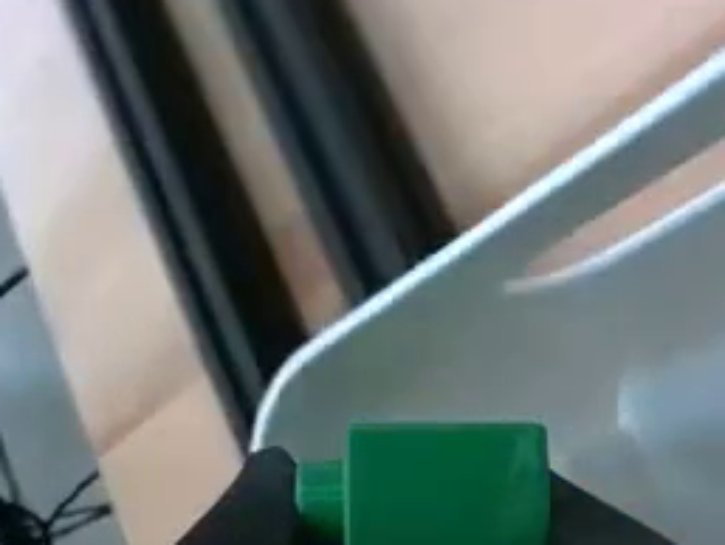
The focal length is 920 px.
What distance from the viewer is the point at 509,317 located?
165 mm

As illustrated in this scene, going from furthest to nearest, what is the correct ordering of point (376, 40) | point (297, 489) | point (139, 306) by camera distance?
point (139, 306)
point (376, 40)
point (297, 489)

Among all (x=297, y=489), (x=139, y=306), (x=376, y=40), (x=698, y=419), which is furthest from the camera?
(x=139, y=306)

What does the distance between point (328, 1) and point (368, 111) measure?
1.22 inches

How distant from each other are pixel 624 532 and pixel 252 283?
0.158 metres

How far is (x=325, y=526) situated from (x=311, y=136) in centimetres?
12.9

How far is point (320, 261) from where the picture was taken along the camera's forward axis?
21.9 centimetres

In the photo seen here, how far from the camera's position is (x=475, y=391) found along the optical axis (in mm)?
172

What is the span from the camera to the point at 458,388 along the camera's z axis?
171 mm

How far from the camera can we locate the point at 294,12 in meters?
0.201

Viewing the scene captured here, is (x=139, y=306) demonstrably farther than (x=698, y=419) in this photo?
Yes

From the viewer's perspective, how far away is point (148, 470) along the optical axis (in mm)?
289

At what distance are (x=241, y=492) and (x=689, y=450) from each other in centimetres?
10.0

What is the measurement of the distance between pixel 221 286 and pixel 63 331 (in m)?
0.118

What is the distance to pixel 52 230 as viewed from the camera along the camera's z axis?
1.033 ft

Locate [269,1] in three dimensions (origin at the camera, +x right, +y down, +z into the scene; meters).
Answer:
(-0.021, -0.059, 0.204)

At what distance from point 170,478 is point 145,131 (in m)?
0.108

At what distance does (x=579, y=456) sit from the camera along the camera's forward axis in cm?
17.3

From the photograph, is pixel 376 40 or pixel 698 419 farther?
pixel 376 40

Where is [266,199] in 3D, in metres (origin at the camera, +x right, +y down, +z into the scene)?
(-0.025, -0.018, 0.232)

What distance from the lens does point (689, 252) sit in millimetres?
159

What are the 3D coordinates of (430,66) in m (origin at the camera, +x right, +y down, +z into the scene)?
(0.014, -0.043, 0.197)
